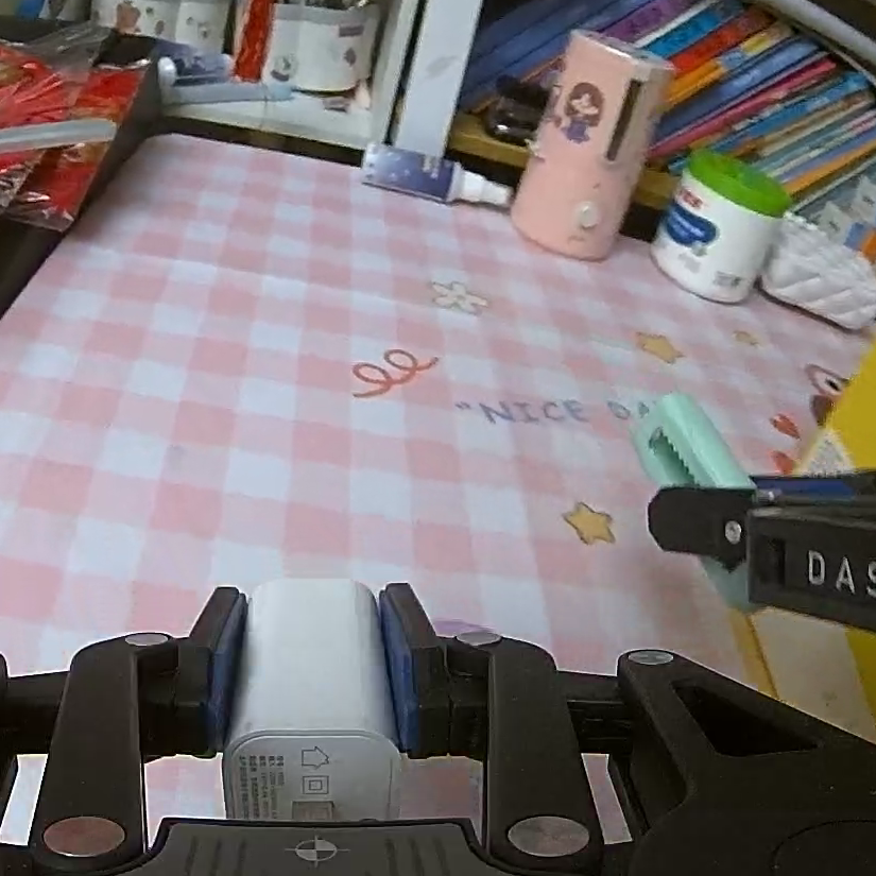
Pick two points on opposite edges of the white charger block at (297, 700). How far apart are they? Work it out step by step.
Physical span ≈ 2.2 cm
Opposite edges: (234, 700), (391, 700)
Apparent span = 391 − 234 = 157 px
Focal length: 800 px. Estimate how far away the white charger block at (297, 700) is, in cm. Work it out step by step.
Distance from the camera = focal length × physical span ÷ apparent span = 800 × 2.2 ÷ 157 = 11.2 cm
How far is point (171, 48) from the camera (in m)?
0.700
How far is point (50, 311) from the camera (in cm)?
39.9
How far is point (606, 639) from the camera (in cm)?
30.0
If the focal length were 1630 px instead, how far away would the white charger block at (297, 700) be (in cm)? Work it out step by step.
Distance from the camera = focal length × physical span ÷ apparent span = 1630 × 2.2 ÷ 157 = 22.8 cm
